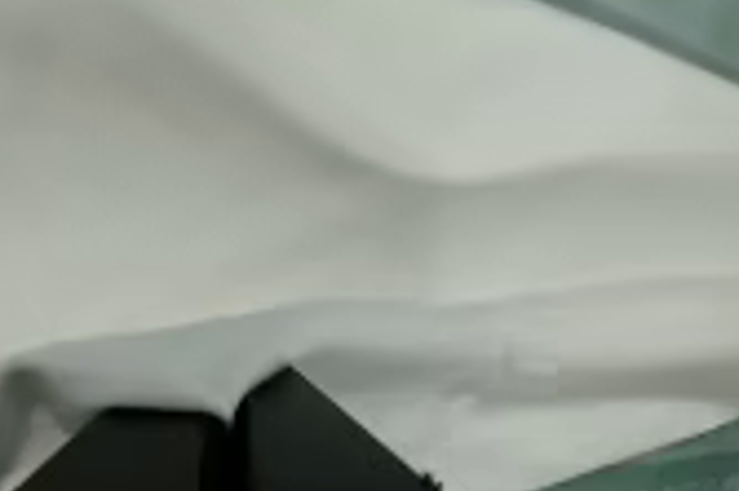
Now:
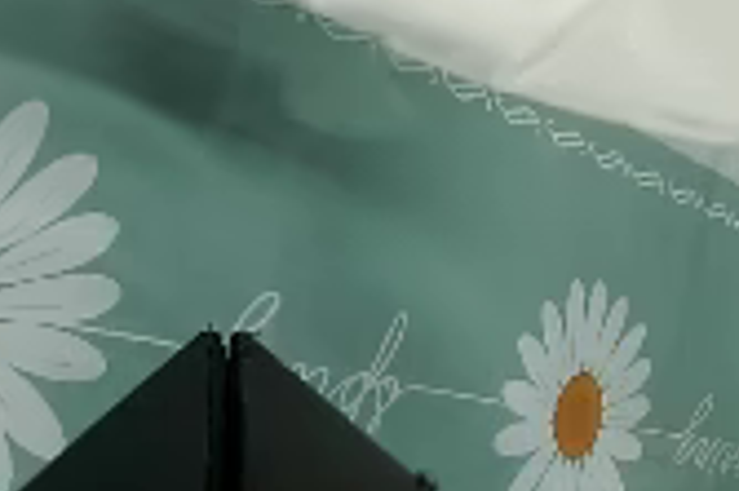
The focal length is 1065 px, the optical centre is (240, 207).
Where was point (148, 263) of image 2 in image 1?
out of view
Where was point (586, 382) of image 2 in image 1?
out of view
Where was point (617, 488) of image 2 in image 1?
out of view
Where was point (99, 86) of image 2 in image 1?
out of view
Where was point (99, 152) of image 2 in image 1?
out of view
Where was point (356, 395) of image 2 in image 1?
out of view
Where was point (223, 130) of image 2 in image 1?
out of view
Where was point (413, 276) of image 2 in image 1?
out of view
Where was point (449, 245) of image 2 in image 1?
out of view
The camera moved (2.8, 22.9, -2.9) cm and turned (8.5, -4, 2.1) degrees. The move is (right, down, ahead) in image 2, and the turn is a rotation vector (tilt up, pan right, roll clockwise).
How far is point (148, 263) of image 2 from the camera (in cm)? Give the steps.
Same point in image 1: out of view, so can't triangulate
Depth ~ 31.3 cm
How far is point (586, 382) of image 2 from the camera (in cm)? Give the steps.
Same point in image 1: out of view, so can't triangulate
Depth ~ 47.1 cm
